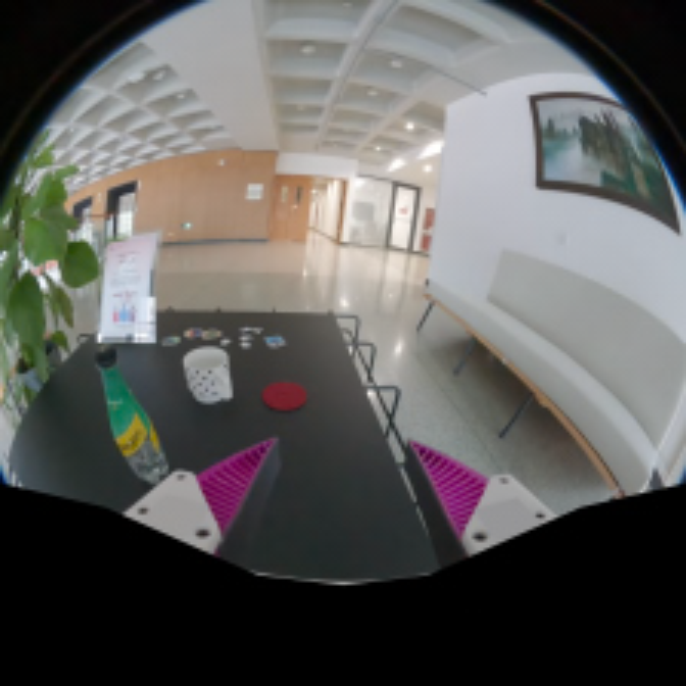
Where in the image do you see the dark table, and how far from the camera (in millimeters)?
(307,460), 382 millimeters

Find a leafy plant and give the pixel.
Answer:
(38,261)

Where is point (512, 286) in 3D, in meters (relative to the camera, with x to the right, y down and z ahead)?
(1.306, -0.431, 1.733)

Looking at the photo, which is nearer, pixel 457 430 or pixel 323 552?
pixel 323 552

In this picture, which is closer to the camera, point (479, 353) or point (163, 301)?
point (479, 353)

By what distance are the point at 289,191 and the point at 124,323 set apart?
24.762 feet

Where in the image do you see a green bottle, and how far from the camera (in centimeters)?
(130, 424), 22.3 centimeters

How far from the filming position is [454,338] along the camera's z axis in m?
2.075

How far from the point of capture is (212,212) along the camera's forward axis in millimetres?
6322

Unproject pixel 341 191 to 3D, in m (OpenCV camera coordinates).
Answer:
(-0.056, -4.232, 6.680)

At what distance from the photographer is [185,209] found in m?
6.054

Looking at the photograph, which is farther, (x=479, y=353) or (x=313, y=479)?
(x=479, y=353)

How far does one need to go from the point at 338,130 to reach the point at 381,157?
1869 millimetres

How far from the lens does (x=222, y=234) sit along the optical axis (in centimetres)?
663.2

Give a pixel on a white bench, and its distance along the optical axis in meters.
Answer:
[568,338], 1.160 meters

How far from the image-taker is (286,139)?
205.39 inches

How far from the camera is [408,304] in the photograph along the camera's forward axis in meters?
2.805

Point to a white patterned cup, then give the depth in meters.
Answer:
(206, 375), 0.428 meters

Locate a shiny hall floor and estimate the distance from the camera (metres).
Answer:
[414, 353], 1.704 metres

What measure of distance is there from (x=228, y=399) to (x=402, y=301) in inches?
103.97

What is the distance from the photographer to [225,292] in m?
2.601

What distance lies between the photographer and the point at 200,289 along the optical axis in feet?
8.665

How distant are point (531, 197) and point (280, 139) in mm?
6237
